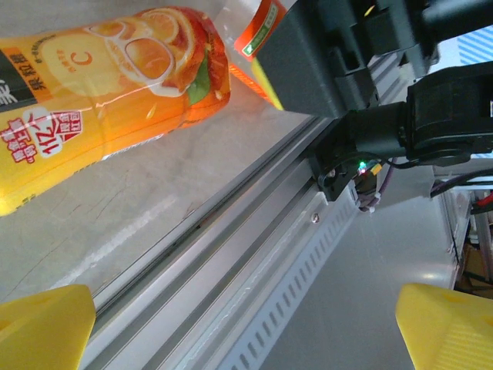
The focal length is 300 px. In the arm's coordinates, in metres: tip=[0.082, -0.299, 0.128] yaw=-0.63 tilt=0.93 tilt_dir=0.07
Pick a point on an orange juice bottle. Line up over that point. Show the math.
Orange juice bottle: pixel (100, 85)
Going straight down, the gripper lands at: (102, 262)
Error right in the image ≈ -0.027 m
Error up in the image ≈ 0.077 m
Image right, in the arm's axes = (cos(yaw), sin(yaw)) = (cos(-0.63), sin(-0.63)) = (0.808, -0.589)
Image up, in the arm's axes = (-sin(yaw), cos(yaw)) = (0.589, 0.808)
Move = error right × image right + error up × image up = -0.027 × (0.808, -0.589) + 0.077 × (0.589, 0.808) = (0.024, 0.078) m
Goal = tip + move = (0.082, -0.299) + (0.024, 0.078) = (0.106, -0.221) m
Length of the move = √(0.024² + 0.078²) = 0.082 m
Lined up to begin with (within 0.02 m)? 0.082 ≥ 0.02, so no
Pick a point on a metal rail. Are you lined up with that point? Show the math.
Metal rail: pixel (254, 231)
Going straight down, the gripper lands at: (102, 262)
Error right in the image ≈ 0.126 m
Error up in the image ≈ 0.012 m
Image right, in the arm's axes = (cos(yaw), sin(yaw)) = (cos(-0.63), sin(-0.63)) = (0.808, -0.589)
Image up, in the arm's axes = (-sin(yaw), cos(yaw)) = (0.589, 0.808)
Move = error right × image right + error up × image up = 0.126 × (0.808, -0.589) + 0.012 × (0.589, 0.808) = (0.109, -0.065) m
Goal = tip + move = (0.082, -0.299) + (0.109, -0.065) = (0.191, -0.364) m
Length of the move = √(0.109² + (-0.065)²) = 0.127 m
Lined up (within 0.02 m)? 0.127 ≥ 0.02, so no
